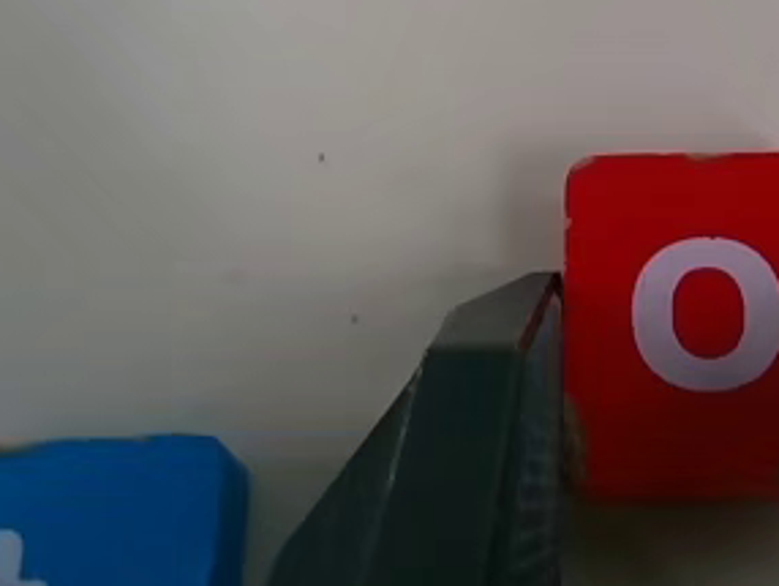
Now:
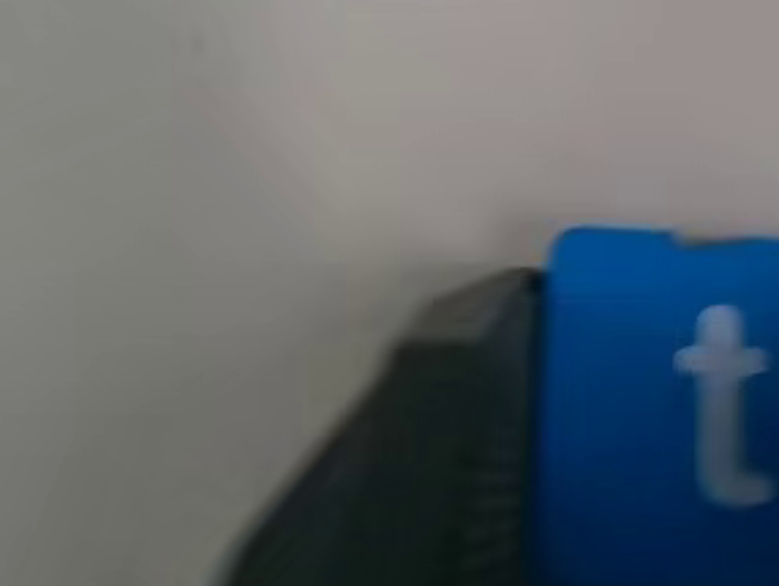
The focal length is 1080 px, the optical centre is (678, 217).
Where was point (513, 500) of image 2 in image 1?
on the gripper
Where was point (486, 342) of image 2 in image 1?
on the gripper
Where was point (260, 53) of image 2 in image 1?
out of view
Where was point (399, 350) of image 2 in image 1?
on the gripper
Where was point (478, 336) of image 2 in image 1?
on the gripper
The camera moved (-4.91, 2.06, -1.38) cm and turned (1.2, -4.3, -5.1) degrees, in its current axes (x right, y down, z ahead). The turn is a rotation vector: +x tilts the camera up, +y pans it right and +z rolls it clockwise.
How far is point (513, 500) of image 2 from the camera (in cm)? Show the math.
In image 1: it moves with the camera, so can't triangulate
Depth by eye ~ 8.8 cm
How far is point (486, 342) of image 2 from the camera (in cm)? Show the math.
In image 1: it moves with the camera, so can't triangulate
Depth by eye ~ 8.2 cm
